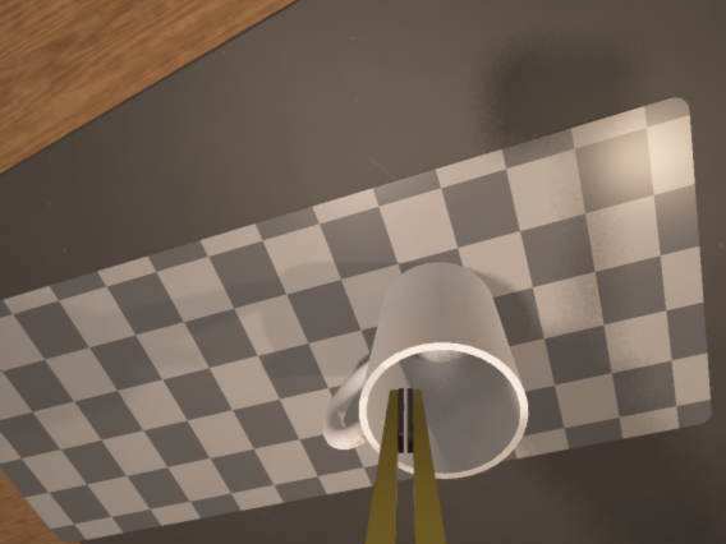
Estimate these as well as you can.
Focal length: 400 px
From the wrist cam's viewpoint, getting the tool on the point at (x=31, y=405) means going down.
The off-center distance of the mug from the gripper centerline is 24 mm to the right.
In the pointing direction, the distance still to close between the jaws and the mug is 62 mm.
